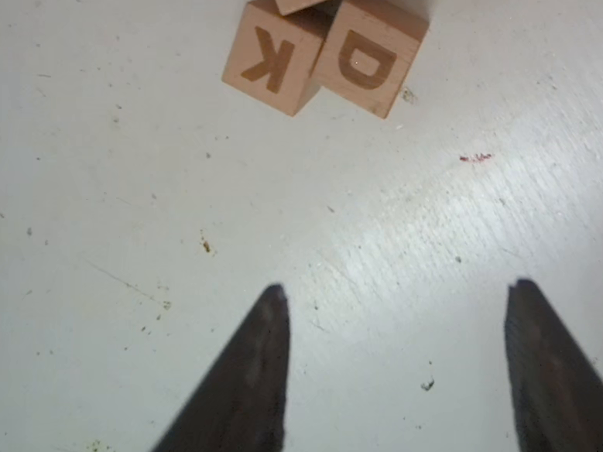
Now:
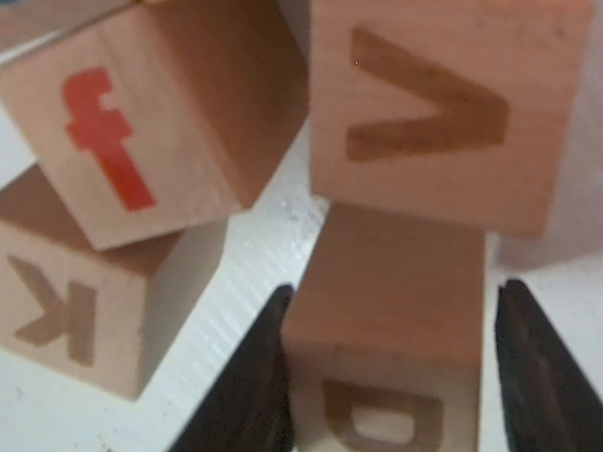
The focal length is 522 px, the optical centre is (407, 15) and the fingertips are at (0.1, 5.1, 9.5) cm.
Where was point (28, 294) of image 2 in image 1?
[258, 49]
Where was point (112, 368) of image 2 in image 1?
[288, 93]
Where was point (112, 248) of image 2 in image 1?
[293, 13]
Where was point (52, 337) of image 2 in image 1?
[261, 75]
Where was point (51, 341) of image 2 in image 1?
[260, 78]
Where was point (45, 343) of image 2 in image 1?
[256, 79]
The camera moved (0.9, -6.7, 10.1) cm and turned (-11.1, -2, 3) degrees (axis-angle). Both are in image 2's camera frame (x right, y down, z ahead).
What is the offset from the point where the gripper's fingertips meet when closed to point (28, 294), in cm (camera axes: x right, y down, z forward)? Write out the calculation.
Match in image 1: (258, 49)
Lens distortion: small
Corrected for the turn = (258, 49) rotated by (11.1, 2, -3) degrees = (276, -45)
Shift in y = -45 − 294 = -339 px
Pixels from centre = -45 − 15 = -60 px
Depth = (focal length × move down − pixels from centre × move ahead) / shift = (522 × (-6.7) − (-60) × 10.1) / (-339) = (-3497.4 − (-606)) / (-339) = -2891.4 / (-339) = 8.5 cm
Right of the camera ≈ -6.2 cm
Down from the camera ≈ 4.3 cm
Offset = (right, down, depth) − fingertips = (-6.2, 4.3, 8.5) − (0.1, 5.1, 9.5) = (-6.3, -0.8, -1.0) cm
Between the fingers? no
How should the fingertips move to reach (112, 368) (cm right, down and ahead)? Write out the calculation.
Match in image 1: (288, 93)
Lens distortion: small
Corrected for the turn = (288, 93) rotated by (11.1, 2, -3) degrees = (310, -3)
Shift in y = -3 − 368 = -371 px
Pixels from centre = -3 − 15 = -18 px
Depth = (focal length × move down − pixels from centre × move ahead) / shift = (522 × (-6.7) − (-18) × 10.1) / (-371) = (-3497.4 − (-181.8)) / (-371) = -3315.6 / (-371) = 8.9 cm
Right of the camera ≈ -5.1 cm
Down from the camera ≈ 5.7 cm
Offset = (right, down, depth) − fingertips = (-5.1, 5.7, 8.9) − (0.1, 5.1, 9.5) = (-5.2, 0.6, -0.6) cm
Between the fingers? no
